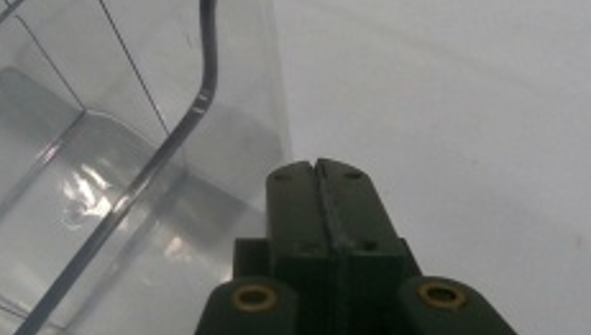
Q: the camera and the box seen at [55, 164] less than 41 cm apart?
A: Yes.
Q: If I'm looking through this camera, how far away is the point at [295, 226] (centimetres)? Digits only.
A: 8.6
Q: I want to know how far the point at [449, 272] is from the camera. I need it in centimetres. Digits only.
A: 14.4
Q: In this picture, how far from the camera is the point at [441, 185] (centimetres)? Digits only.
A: 15.6
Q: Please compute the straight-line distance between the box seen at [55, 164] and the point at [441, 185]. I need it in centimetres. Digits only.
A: 11.5
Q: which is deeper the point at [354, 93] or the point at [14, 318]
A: point at [354, 93]
